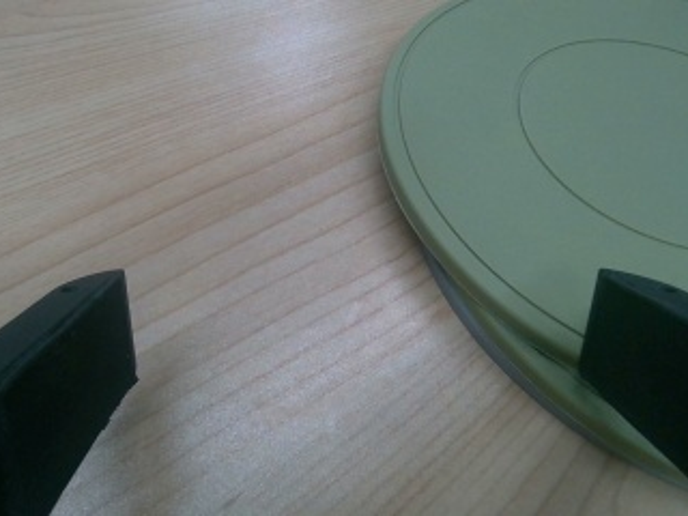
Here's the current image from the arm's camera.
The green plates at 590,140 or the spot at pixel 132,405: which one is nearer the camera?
The spot at pixel 132,405
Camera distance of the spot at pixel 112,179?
131mm
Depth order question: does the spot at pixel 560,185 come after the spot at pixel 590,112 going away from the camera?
No
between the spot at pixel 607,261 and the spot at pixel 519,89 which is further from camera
The spot at pixel 519,89
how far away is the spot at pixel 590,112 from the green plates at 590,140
13mm
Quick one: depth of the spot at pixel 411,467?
102mm
